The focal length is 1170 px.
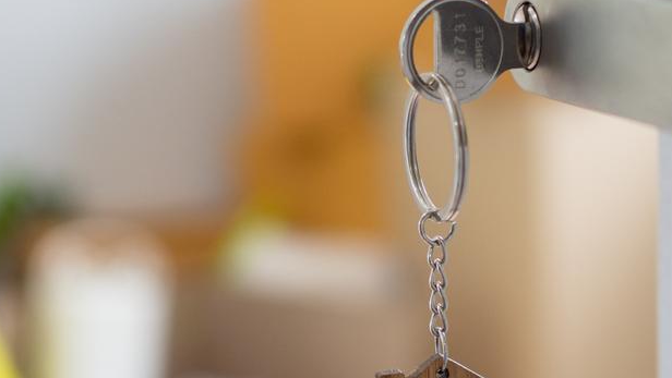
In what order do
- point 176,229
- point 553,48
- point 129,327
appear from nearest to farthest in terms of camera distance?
point 553,48, point 129,327, point 176,229

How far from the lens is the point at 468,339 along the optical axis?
2371 mm

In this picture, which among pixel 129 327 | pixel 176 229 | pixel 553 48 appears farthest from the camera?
pixel 176 229

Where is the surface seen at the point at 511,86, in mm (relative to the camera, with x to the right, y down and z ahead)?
(332, -194, 2218)

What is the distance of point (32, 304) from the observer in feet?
7.27

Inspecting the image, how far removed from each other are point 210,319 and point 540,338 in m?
0.75

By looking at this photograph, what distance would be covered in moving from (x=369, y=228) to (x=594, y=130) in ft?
3.02

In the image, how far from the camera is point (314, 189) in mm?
3082

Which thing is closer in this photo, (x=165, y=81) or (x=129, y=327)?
(x=129, y=327)

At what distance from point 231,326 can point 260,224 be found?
0.90 ft

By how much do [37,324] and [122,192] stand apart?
3.42 ft

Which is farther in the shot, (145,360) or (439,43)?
(145,360)

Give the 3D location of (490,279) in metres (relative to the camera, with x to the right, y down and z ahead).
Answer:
(0.30, 0.18, 2.28)

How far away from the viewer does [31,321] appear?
222 cm

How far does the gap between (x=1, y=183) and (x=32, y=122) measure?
359 millimetres

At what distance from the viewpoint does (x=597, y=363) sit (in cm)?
220

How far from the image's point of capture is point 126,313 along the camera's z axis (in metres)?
2.10

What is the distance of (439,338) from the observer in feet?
1.02

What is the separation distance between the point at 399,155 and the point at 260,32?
77 cm

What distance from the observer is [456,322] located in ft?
7.74

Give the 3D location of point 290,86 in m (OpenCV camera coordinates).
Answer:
(-0.12, -0.27, 3.06)

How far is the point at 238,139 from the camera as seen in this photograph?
3.31 meters

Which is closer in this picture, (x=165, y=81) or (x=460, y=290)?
(x=460, y=290)
